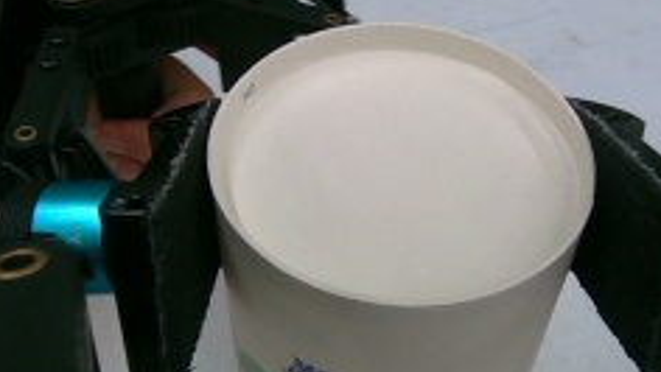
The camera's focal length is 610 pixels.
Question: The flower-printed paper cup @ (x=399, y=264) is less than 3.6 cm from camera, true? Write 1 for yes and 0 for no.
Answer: 0

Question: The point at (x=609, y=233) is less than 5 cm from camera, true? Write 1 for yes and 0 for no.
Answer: 0

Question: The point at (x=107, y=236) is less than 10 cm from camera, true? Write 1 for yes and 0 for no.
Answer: 1

